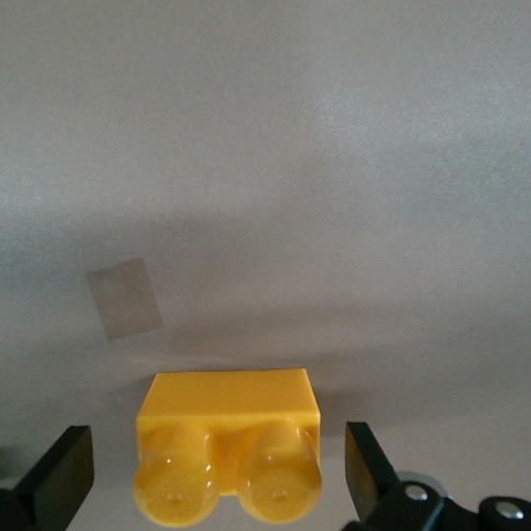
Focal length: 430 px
The end effector points straight at the yellow block seen at (236, 431) after shifting 1 centimetre to the right and 1 centimetre up.
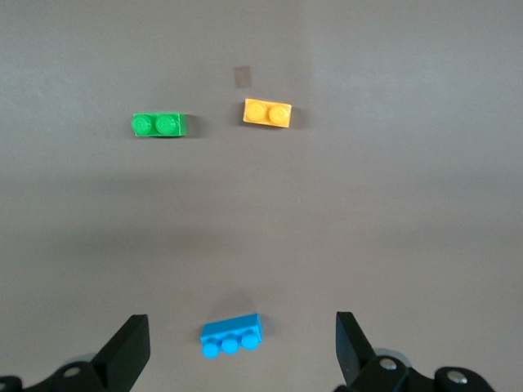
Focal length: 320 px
The end effector points straight at the yellow block seen at (260, 112) after shifting 0 centimetres to the right and 16 centimetres up.
